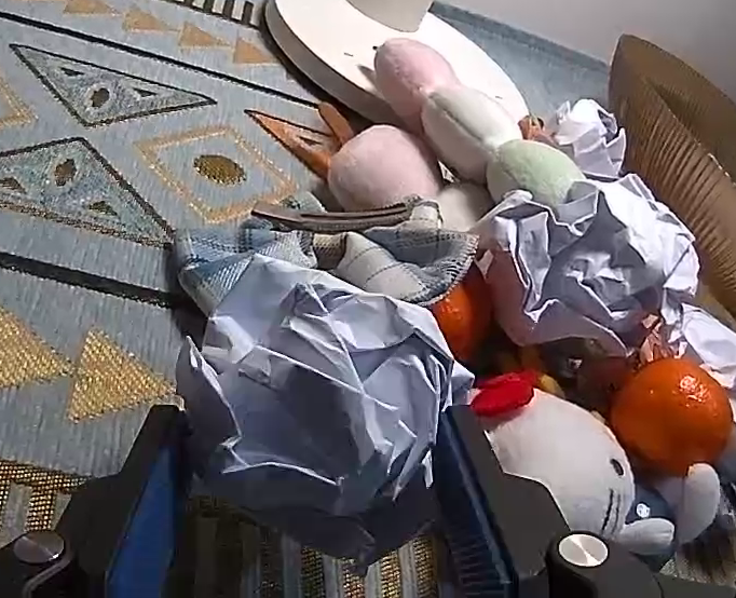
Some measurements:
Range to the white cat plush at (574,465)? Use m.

about 0.150 m

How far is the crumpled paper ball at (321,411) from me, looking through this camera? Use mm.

about 102 mm

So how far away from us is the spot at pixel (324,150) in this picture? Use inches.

about 10.5 in

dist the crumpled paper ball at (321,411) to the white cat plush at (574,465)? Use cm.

about 7.8 cm

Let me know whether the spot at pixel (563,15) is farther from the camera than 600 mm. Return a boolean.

false

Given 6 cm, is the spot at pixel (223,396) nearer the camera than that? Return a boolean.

false

